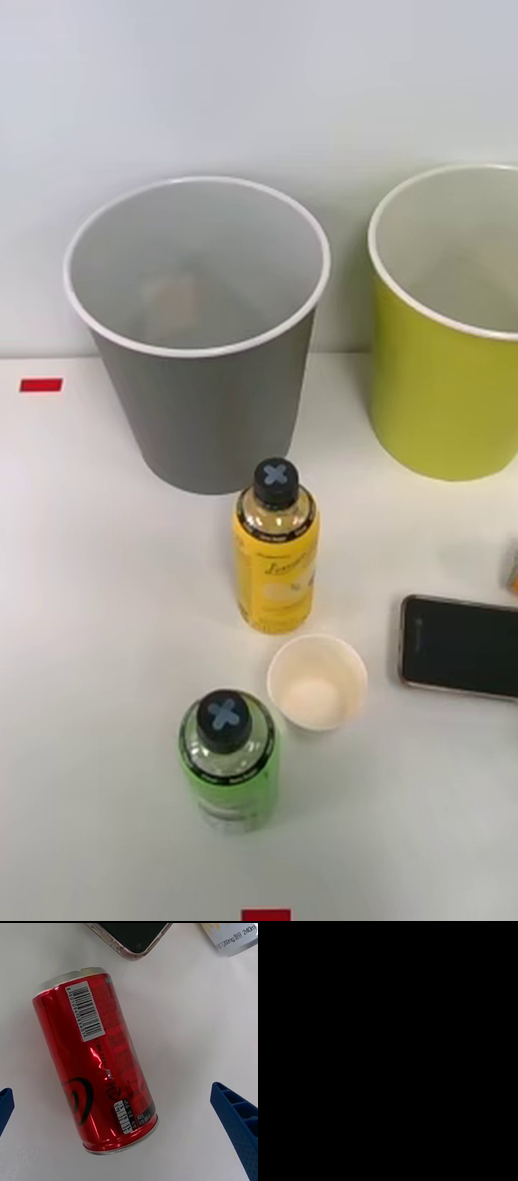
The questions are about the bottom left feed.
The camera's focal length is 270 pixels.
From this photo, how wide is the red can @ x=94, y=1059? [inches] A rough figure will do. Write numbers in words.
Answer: Two inches
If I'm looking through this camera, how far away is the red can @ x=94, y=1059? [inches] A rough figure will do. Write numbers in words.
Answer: Six inches
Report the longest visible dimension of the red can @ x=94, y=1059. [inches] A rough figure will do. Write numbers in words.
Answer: Four inches
